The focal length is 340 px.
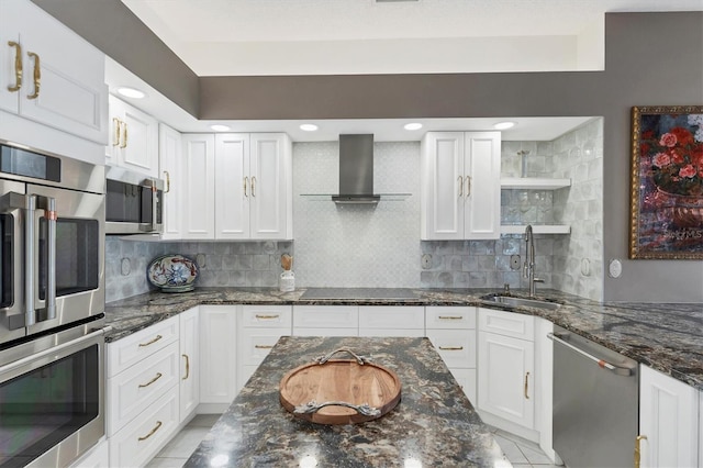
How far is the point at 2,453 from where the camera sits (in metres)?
1.12

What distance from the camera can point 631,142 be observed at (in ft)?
7.81

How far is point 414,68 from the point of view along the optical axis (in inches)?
114

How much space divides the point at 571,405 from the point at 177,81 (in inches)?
124

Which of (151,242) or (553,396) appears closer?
(553,396)

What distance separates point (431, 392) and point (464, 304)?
1.65 m

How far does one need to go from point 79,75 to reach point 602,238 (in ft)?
10.3

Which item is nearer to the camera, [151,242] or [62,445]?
[62,445]

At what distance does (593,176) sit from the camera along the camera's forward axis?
2.49 m

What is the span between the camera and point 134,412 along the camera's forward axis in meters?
1.85

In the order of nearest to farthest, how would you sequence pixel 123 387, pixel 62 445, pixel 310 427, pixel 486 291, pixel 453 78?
pixel 310 427
pixel 62 445
pixel 123 387
pixel 453 78
pixel 486 291

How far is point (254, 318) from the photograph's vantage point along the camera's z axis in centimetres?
262

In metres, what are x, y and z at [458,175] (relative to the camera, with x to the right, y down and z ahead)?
(0.88, -0.48, 2.81)

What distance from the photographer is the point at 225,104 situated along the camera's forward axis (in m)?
2.58

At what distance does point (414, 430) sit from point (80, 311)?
142 cm

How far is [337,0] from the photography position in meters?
2.31

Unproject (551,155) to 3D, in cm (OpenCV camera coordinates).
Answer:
(180, -71, 307)

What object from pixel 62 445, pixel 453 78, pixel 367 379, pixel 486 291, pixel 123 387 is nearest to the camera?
pixel 367 379

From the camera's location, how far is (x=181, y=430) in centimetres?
251

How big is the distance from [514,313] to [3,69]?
2.83 metres

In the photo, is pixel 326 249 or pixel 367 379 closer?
pixel 367 379

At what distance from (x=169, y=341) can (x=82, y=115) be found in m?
1.42

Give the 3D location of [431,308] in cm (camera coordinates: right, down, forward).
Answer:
(60, 56, 258)
